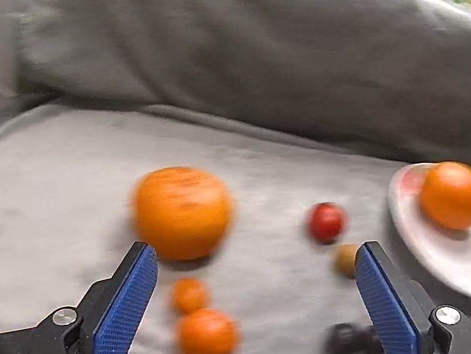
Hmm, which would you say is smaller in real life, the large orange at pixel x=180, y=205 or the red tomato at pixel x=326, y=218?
red tomato

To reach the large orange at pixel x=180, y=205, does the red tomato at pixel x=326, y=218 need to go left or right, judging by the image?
left

